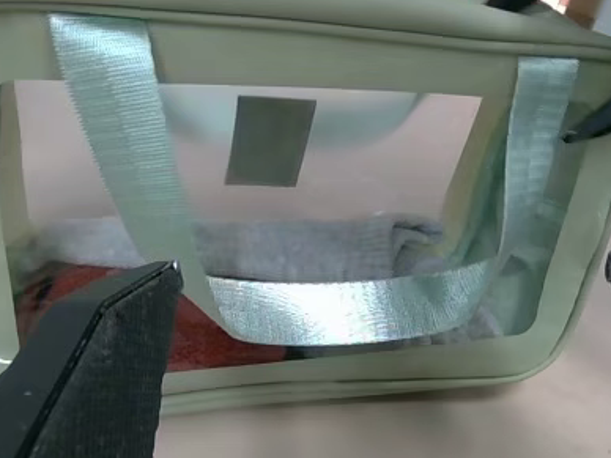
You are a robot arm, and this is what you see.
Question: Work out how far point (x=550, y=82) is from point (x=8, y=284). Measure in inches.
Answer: About 7.2 inches, straight-line.

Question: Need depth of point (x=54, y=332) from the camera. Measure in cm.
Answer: That's 7.5 centimetres.

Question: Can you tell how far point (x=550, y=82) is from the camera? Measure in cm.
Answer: The camera is 19.6 centimetres from point (x=550, y=82).

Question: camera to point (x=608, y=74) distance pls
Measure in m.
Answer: That's 0.202 metres.

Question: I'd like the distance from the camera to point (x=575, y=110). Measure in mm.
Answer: Looks like 208 millimetres.

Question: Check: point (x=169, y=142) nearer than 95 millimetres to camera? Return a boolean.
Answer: false

